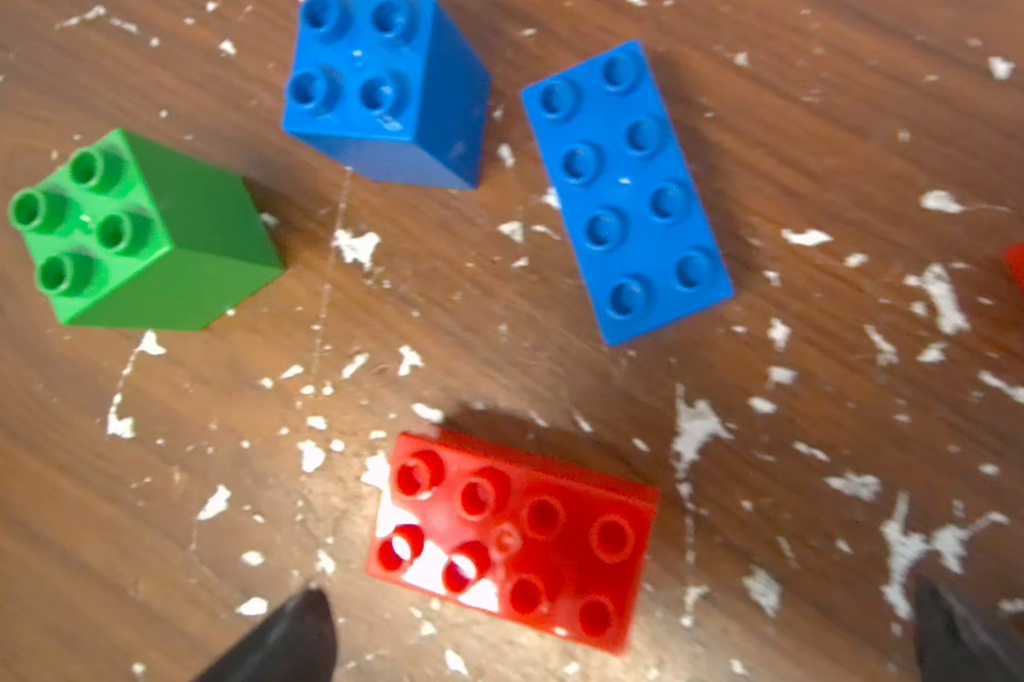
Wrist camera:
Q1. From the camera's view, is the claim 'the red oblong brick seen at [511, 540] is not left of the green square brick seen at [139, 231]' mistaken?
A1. no

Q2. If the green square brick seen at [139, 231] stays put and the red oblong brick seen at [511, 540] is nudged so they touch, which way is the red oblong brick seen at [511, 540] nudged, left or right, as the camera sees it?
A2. left

